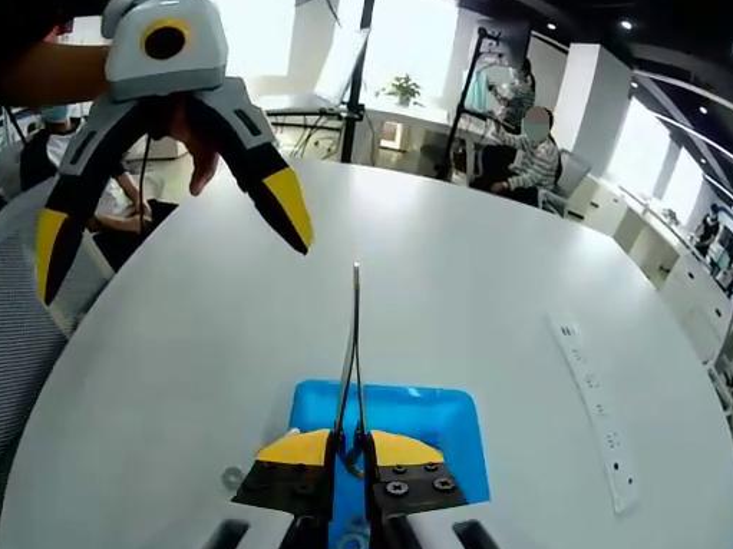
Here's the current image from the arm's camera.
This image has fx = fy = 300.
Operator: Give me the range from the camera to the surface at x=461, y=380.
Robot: 26.4 cm
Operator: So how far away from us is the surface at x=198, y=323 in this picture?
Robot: 26.0 cm
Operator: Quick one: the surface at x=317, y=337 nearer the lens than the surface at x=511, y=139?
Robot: Yes
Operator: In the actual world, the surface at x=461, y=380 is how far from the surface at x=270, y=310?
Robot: 19.9 cm
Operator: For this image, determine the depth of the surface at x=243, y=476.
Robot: 16.2 cm
